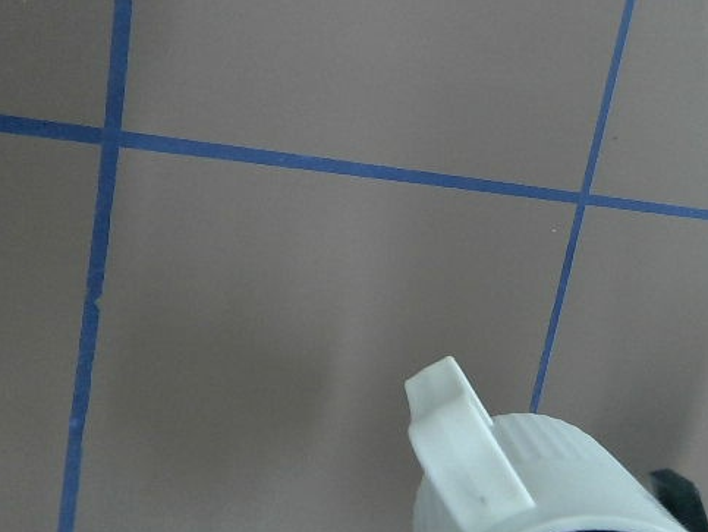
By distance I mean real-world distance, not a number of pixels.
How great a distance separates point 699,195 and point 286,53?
0.450 meters

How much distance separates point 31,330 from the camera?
42.2 cm

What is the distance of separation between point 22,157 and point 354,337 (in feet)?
0.856

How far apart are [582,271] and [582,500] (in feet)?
1.530

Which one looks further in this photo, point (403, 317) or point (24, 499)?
point (403, 317)

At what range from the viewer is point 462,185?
533mm

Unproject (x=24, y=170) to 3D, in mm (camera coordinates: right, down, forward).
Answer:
(-190, -55, 395)

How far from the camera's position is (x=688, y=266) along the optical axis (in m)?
0.683

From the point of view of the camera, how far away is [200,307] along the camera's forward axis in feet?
1.527

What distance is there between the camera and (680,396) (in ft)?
2.418

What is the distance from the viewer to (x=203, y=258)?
45.7cm

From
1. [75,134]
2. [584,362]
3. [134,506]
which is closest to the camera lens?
[75,134]

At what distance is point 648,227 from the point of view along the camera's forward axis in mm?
641

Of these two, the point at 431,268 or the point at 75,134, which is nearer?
the point at 75,134

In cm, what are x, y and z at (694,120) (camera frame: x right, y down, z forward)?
(32.1, -13.7, 62.9)

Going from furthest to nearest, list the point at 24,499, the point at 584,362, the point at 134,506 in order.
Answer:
the point at 584,362
the point at 134,506
the point at 24,499

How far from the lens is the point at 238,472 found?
0.515m

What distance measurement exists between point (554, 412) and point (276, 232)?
344 millimetres

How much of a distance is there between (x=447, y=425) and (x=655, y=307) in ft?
1.898

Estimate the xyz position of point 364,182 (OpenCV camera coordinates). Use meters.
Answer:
(0.008, -0.061, 0.494)

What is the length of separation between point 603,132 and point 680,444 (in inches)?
15.53

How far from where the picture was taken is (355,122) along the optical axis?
0.478 m

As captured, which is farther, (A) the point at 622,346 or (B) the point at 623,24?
(A) the point at 622,346
